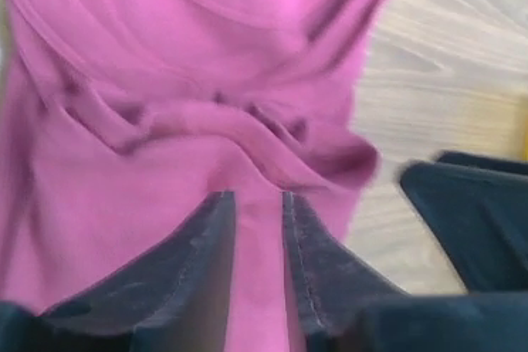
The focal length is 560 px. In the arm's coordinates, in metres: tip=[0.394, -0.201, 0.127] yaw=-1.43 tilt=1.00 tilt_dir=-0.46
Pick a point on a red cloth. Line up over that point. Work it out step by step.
Red cloth: pixel (195, 3)
Going straight down, the gripper lands at: (100, 159)
Error right in the image: about 0.051 m
Error up in the image: about 0.067 m
Image right, in the arm's axes = (cos(yaw), sin(yaw)) = (cos(-1.43), sin(-1.43)) = (0.140, -0.990)
Image up, in the arm's axes = (-sin(yaw), cos(yaw)) = (0.990, 0.140)
Move = error right * image right + error up * image up = 0.051 * (0.140, -0.990) + 0.067 * (0.990, 0.140) = (0.073, -0.041) m
Goal = tip + move = (0.394, -0.201) + (0.073, -0.041) = (0.467, -0.242) m
Length of the move = sqrt(0.073^2 + (-0.041)^2) = 0.084 m
Lined up to begin with (within 0.02 m)? 0.084 >= 0.02, so no
